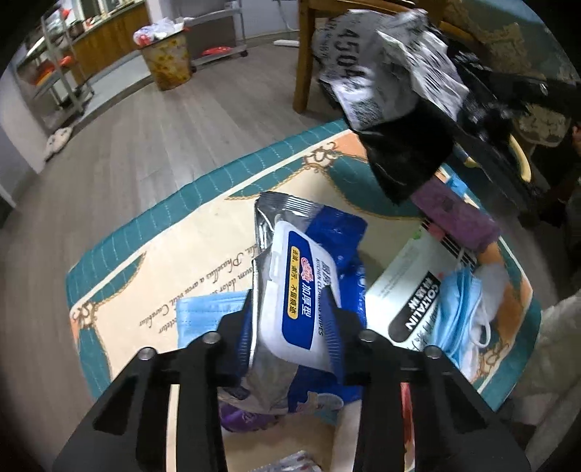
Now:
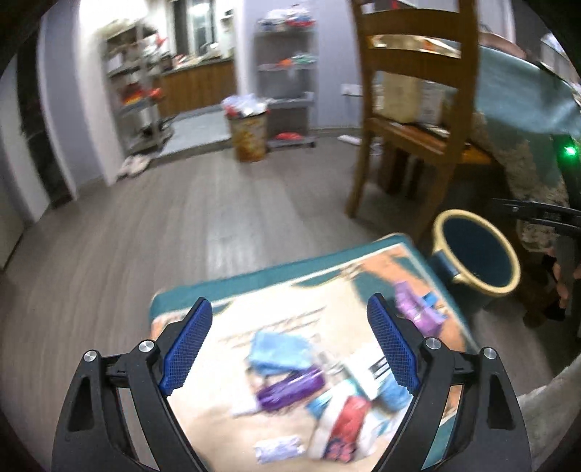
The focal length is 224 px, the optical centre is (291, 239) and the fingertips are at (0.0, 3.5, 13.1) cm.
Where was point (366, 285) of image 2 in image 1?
[350, 174]
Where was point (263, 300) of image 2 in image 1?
[191, 234]
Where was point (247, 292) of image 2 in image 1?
[165, 230]
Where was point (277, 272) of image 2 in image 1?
[203, 185]
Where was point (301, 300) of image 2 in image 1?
[249, 216]
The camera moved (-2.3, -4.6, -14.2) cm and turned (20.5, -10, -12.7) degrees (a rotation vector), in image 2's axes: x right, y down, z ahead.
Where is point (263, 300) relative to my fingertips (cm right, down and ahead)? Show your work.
Same point in image 1: (191, 234)
Lens distortion: too large to triangulate
Depth by eye: about 34.6 cm
Right of the camera: about -4.5 cm
Down from the camera: about 9.7 cm
Offset = (right, down, depth) - fingertips = (-4.5, 9.7, 34.6) - (0.0, 3.5, 13.1) = (-4.5, 6.2, 21.5) cm
Between the fingers? no
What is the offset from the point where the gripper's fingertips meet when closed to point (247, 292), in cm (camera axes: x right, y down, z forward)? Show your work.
Same point in image 1: (165, 230)
Lens distortion: too large to triangulate
Depth by eye: about 35.5 cm
Right of the camera: about -7.2 cm
Down from the camera: about 8.7 cm
Offset = (right, down, depth) - fingertips = (-7.2, 8.7, 35.5) - (0.0, 3.5, 13.1) = (-7.2, 5.2, 22.4) cm
Between the fingers? no
